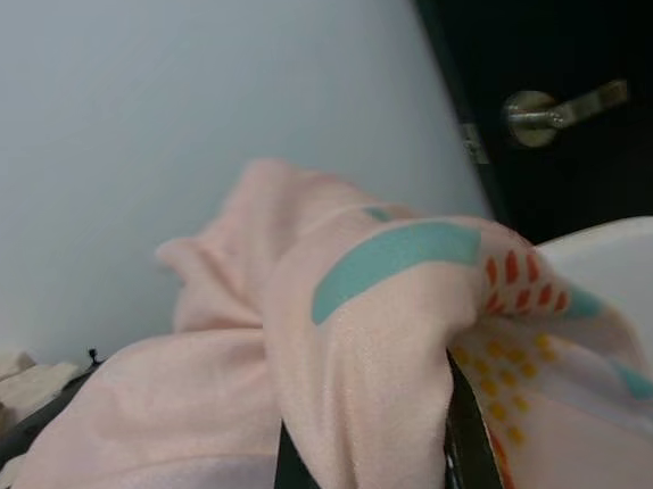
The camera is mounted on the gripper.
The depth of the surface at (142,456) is 107 millimeters.
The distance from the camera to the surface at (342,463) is 62 millimeters.
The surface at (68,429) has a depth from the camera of 124 millimeters.
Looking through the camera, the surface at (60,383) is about 527 millimeters away.
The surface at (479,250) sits 81 millimeters from the camera.
